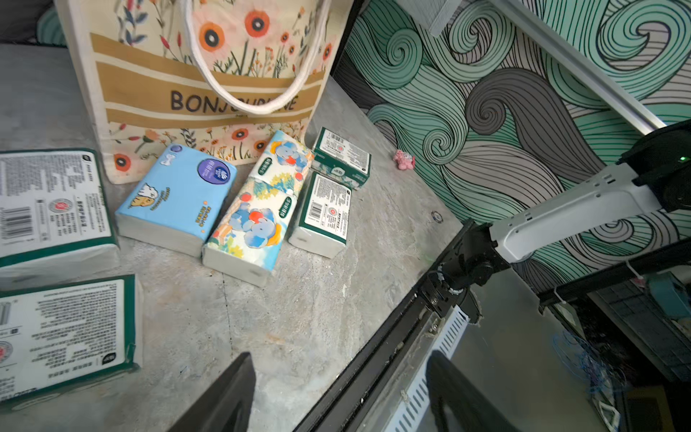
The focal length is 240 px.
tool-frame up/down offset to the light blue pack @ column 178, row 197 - down by 3cm
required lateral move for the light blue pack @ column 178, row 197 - left
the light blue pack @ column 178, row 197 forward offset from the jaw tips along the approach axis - 24cm
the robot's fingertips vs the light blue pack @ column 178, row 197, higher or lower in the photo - lower
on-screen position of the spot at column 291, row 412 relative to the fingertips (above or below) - below
